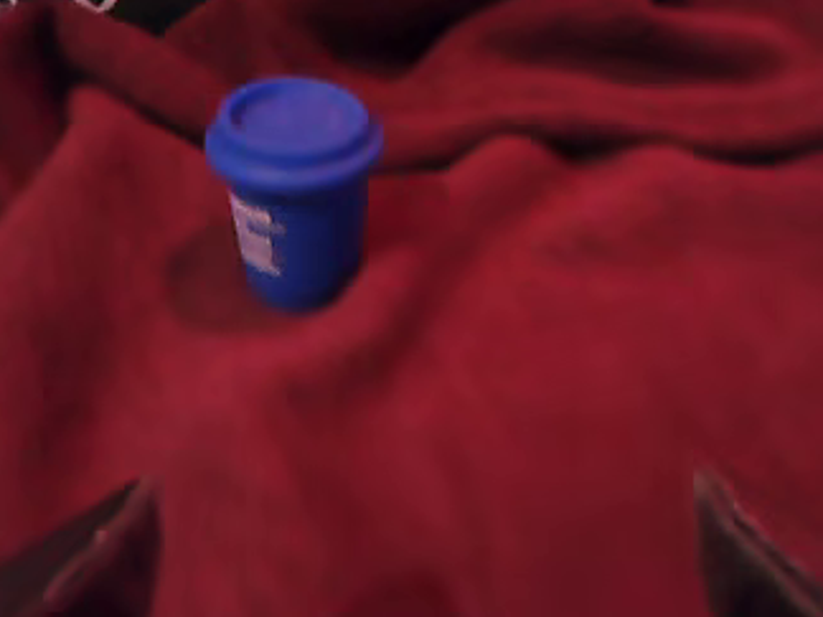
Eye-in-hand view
estimated width of the cup @ [293, 145]: 0.029m
range to the cup @ [293, 145]: 0.225m
approx. length of the cup @ [293, 145]: 0.046m
